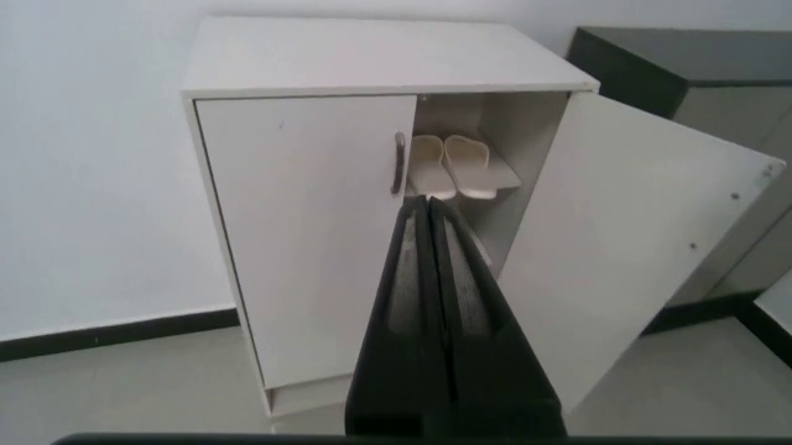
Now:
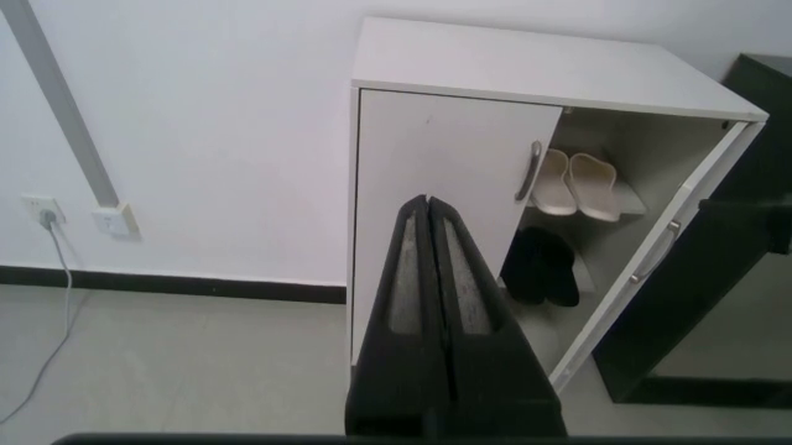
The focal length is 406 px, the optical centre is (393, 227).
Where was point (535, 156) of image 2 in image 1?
[400, 147]
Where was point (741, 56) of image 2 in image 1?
[578, 29]
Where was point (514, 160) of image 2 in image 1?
[381, 153]
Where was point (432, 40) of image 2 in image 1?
[279, 37]
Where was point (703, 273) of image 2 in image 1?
hidden
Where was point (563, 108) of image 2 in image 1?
[418, 95]
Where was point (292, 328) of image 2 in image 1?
[198, 361]
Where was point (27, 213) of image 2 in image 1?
out of view
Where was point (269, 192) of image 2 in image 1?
[138, 221]
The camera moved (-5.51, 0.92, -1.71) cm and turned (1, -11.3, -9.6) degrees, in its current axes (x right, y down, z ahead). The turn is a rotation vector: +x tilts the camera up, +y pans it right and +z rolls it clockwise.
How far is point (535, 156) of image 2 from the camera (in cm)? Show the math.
In image 1: (400, 147)
Lens distortion: small
Without the rotation = (400, 147) rotated by (-1, 11.3, 9.6) degrees = (494, 161)
Parallax in x = 494 − 535 = -41 px
Pixels from centre = 494 − 393 = 101 px
Depth = (focal length × move right − pixels from centre × move ahead) ÷ parallax = (406 × (-5.51) − 101 × (-1.71)) ÷ (-41) = (-2237.06 − (-172.71)) ÷ (-41) = -2064.35 ÷ (-41) = 50.3 cm
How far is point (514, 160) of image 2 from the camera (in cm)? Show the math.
In image 1: (381, 153)
Lens distortion: small
Without the rotation = (381, 153) rotated by (-1, 11.3, 9.6) degrees = (473, 165)
Parallax in x = 473 − 514 = -41 px
Pixels from centre = 473 − 393 = 80 px
Depth = (focal length × move right − pixels from centre × move ahead) ÷ parallax = (406 × (-5.51) − 80 × (-1.71)) ÷ (-41) = (-2237.06 − (-136.8)) ÷ (-41) = -2100.26 ÷ (-41) = 51.2 cm
